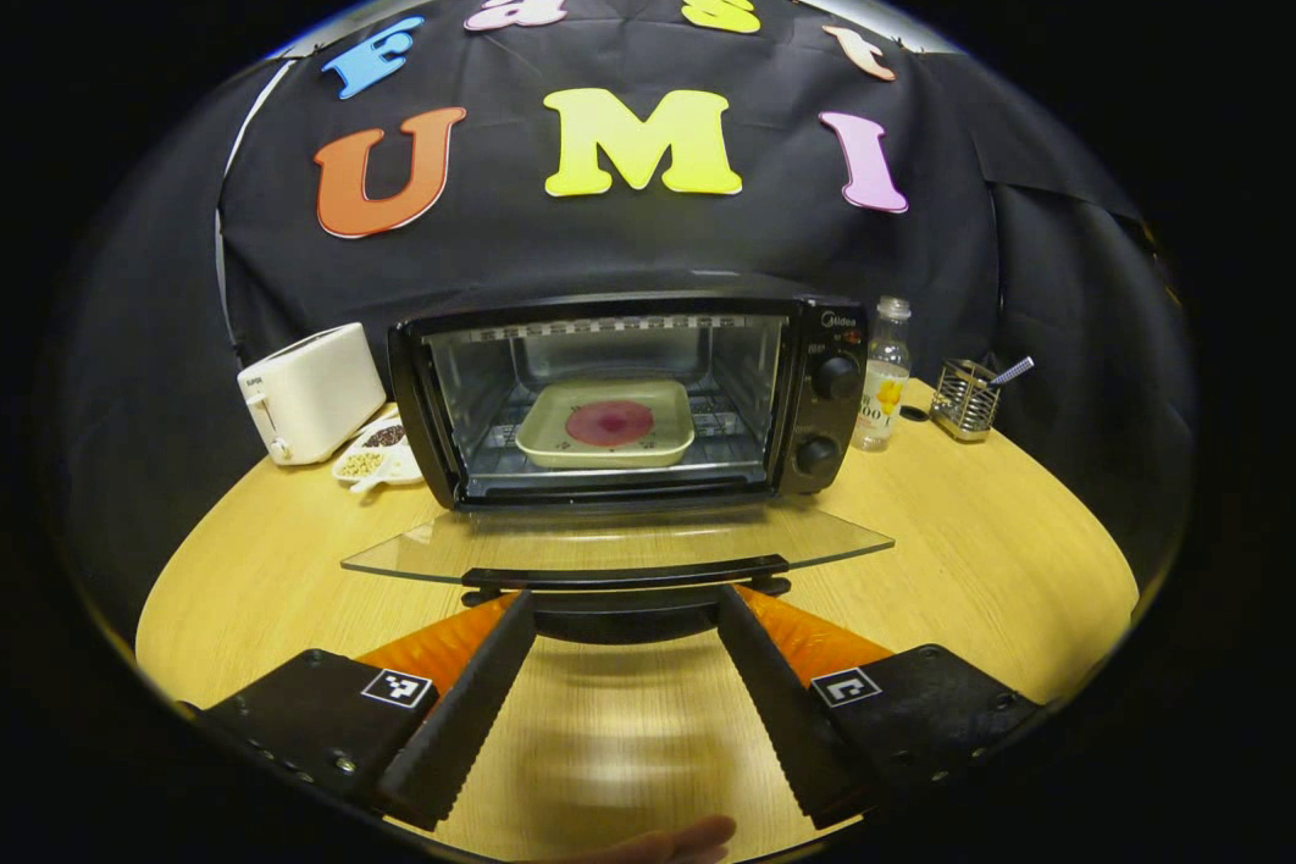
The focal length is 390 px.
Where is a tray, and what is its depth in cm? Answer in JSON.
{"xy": [649, 447], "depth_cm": 29.8}
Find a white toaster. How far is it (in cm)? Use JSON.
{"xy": [313, 389], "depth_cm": 36.3}
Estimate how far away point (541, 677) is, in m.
0.181
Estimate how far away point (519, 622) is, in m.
0.119
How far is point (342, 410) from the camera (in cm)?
42.5
